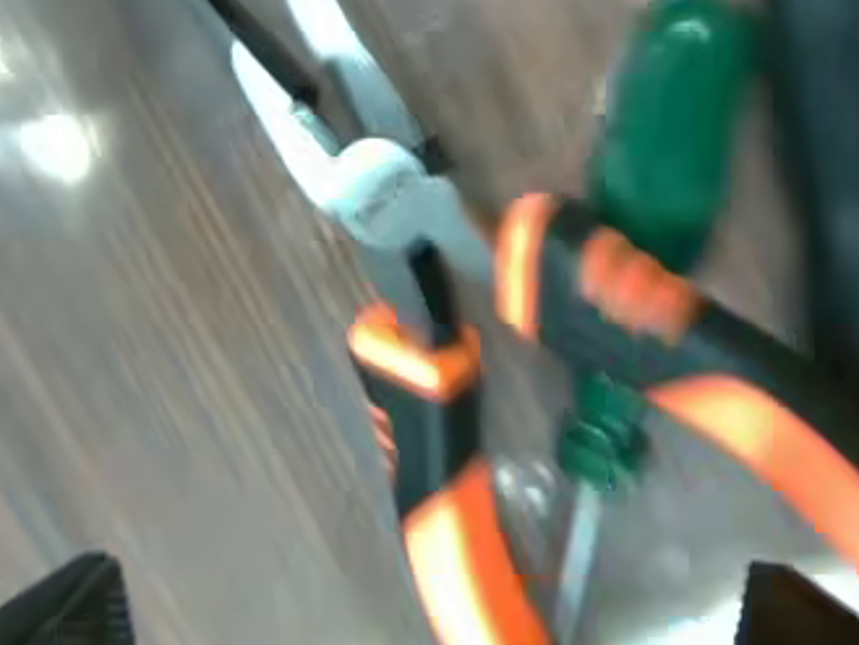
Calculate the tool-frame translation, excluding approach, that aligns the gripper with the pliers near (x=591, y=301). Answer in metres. 0.021 m to the right and 0.025 m up
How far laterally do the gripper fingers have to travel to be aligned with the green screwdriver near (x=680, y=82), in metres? 0.033 m to the right
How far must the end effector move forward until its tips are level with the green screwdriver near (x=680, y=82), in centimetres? 4.2 cm
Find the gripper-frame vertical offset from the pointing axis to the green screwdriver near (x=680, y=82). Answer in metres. 0.049 m up
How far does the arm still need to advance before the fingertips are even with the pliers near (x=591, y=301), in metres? 0.027 m
